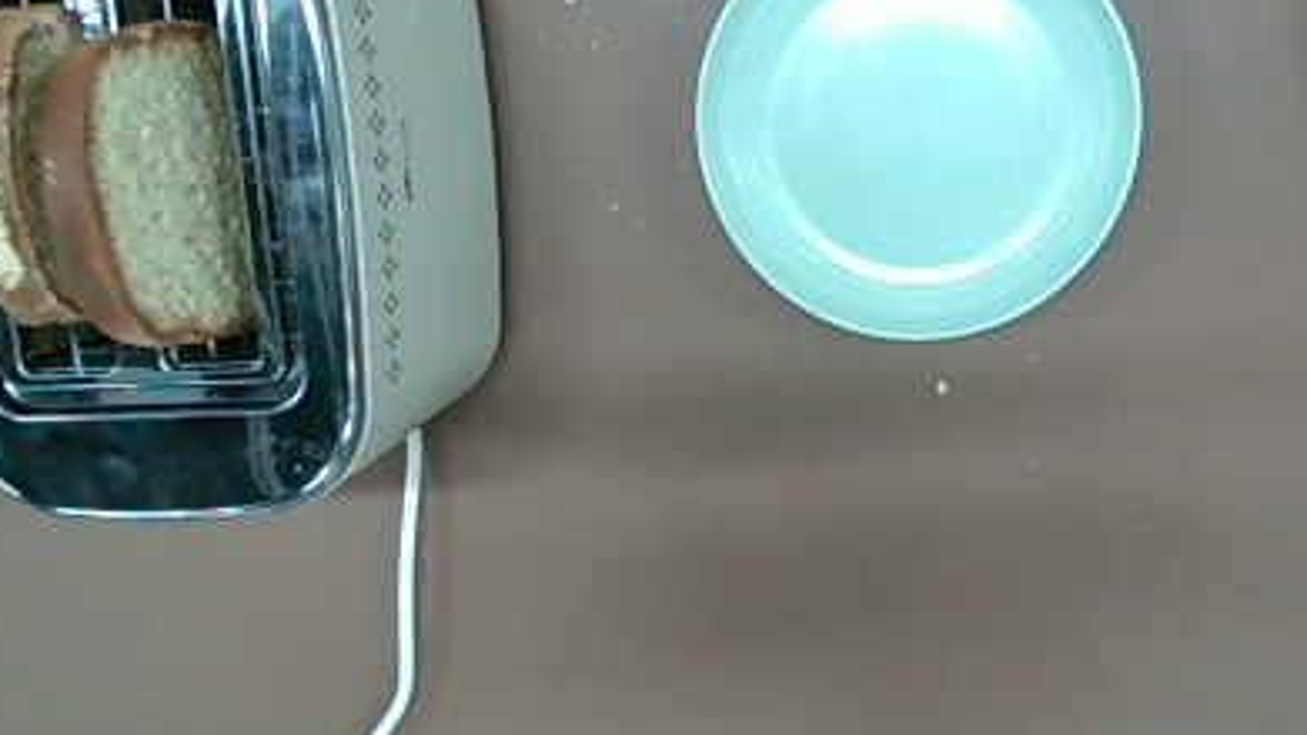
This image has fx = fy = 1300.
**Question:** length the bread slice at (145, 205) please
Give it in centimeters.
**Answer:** The longest measurement of the bread slice at (145, 205) is around 10.1 centimeters.

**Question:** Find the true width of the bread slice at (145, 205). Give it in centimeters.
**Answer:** A grasp on the bread slice at (145, 205) requires a jaw opening of about 6.2 centimeters.

